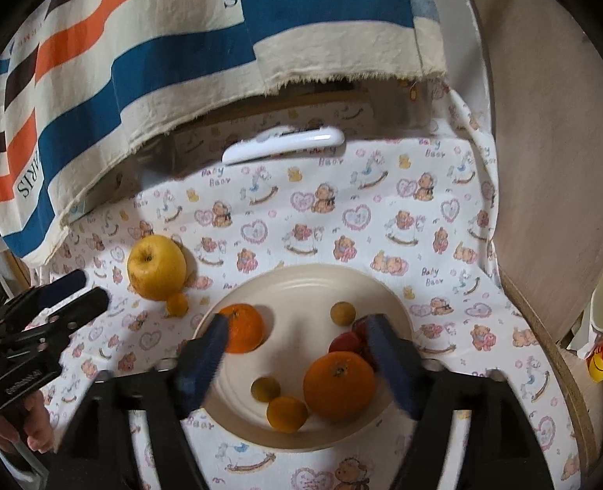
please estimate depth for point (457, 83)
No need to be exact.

About 22 centimeters.

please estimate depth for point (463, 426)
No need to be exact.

About 11 centimeters.

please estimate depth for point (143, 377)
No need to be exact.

About 6 centimeters.

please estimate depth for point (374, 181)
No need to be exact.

About 27 centimeters.

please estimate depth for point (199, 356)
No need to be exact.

About 7 centimeters.

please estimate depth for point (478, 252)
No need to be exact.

About 28 centimeters.

